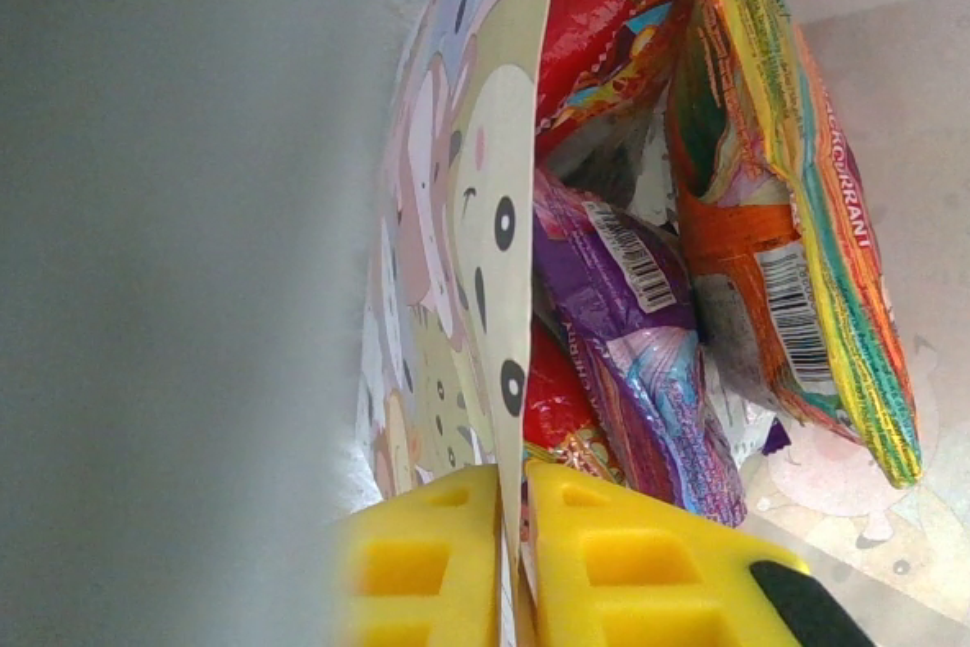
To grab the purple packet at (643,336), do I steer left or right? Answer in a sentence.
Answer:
In this image, the purple packet at (643,336) sits on the gripper's right.
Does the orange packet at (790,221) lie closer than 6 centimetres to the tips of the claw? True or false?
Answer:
False
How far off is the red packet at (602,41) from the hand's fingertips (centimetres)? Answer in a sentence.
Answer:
From the end effector fingertips to the red packet at (602,41) it is 10.5 centimetres.
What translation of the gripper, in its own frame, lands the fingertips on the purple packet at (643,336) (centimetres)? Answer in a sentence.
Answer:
In the end effector's own frame, reaching the purple packet at (643,336) takes a move of 3.5 centimetres to the right, 2.1 centimetres down and 7.5 centimetres forward.
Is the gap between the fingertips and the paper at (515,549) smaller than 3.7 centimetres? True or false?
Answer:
True
